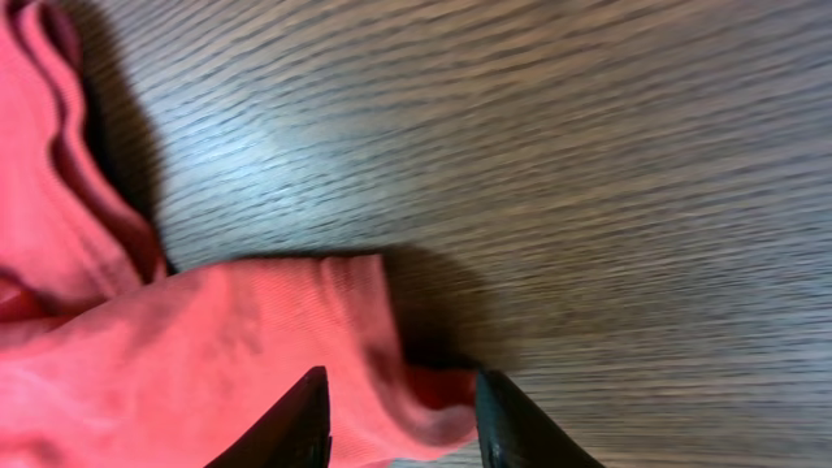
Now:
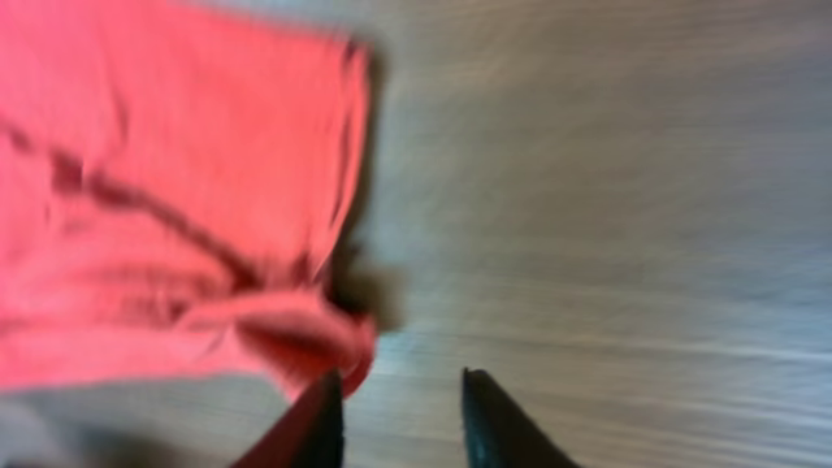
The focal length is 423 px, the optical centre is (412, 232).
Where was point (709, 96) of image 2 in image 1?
[606, 124]
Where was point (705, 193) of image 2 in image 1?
[652, 285]
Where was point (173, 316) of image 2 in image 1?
out of view
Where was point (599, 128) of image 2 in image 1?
[449, 209]
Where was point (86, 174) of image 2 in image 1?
out of view
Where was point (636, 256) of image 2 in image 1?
[572, 401]
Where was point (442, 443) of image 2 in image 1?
out of view
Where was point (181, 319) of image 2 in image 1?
out of view
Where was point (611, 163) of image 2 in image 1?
[485, 261]
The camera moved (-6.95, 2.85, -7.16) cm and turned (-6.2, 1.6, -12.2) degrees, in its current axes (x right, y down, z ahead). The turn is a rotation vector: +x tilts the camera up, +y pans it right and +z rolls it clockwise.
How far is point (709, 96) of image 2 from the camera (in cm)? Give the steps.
Same point in image 1: (606, 124)
Lens distortion: small
Corrected for the turn = (606, 124) rotated by (6.2, -1.6, 12.2) degrees = (621, 119)
Parallax in x = 621 − 709 = -88 px
Pixels from centre = 621 − 412 = 209 px
Depth = (focal length × move right − pixels from centre × move ahead) / parallax = (423 × (-6.95) − 209 × (-7.16)) / (-88) = (-2939.85 − (-1496.44)) / (-88) = -1443.41 / (-88) = 16.4 cm
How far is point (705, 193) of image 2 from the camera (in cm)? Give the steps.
Same point in image 1: (652, 285)
Lens distortion: small
Corrected for the turn = (652, 285) rotated by (6.2, -1.6, 12.2) degrees = (622, 286)
Parallax in y = 286 − 193 = 93 px
Pixels from centre = 286 − 232 = 54 px
Depth = (focal length × move down − pixels from centre × move ahead) / parallax = (423 × 2.85 − 54 × (-7.16)) / 93 = (1205.55 − (-386.64)) / 93 = 1592.19 / 93 = 17.1 cm
